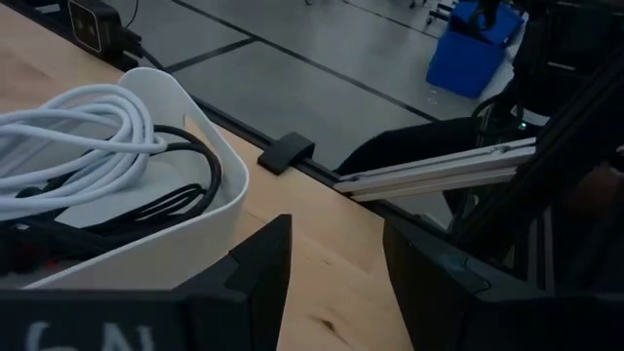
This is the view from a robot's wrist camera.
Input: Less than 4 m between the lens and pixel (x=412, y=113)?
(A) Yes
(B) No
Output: A
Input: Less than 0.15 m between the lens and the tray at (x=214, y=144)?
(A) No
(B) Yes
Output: A
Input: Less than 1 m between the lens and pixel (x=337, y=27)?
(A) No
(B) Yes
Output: A
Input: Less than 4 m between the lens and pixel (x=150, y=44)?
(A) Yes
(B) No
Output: A
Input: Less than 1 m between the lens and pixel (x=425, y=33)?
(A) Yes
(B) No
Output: B
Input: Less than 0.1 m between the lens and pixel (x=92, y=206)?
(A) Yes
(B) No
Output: B
